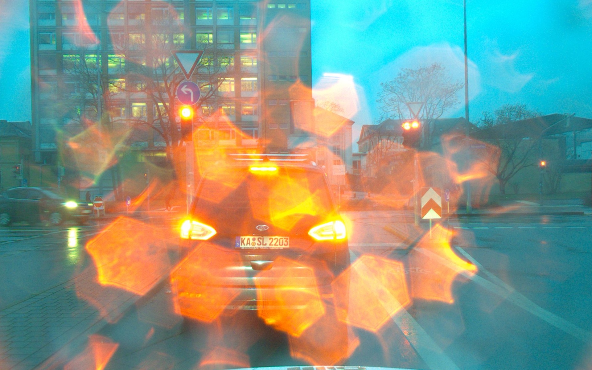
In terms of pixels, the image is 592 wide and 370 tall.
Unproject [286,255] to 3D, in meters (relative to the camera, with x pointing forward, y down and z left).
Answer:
(4.71, 0.67, 0.13)

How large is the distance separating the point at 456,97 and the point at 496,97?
323cm

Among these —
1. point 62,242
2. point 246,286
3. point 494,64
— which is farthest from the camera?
point 62,242

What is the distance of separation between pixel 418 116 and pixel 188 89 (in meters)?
7.16

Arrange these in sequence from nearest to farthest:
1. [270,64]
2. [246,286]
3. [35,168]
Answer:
[246,286], [270,64], [35,168]

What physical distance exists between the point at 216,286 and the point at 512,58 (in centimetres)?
990

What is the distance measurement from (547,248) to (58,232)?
24.9 metres

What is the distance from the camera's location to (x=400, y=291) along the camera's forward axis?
40.6 feet

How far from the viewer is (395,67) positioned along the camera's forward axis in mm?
15429

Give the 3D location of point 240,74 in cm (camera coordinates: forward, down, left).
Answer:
(1274, -263, 153)

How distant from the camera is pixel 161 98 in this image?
40.7 feet

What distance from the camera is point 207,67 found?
1254 centimetres

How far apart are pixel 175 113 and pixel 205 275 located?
8.57 metres

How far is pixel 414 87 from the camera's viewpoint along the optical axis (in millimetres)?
12446

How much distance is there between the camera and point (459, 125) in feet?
50.0

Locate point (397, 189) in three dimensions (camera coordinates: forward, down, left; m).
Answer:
(12.62, 0.18, -2.45)

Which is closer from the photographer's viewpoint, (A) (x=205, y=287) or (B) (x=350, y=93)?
(A) (x=205, y=287)

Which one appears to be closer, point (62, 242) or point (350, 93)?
point (350, 93)

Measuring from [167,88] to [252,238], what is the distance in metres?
8.63

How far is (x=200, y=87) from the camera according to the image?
12.5 meters

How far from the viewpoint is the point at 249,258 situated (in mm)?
4635

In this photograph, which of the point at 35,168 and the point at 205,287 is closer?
the point at 205,287

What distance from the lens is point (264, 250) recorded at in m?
4.66
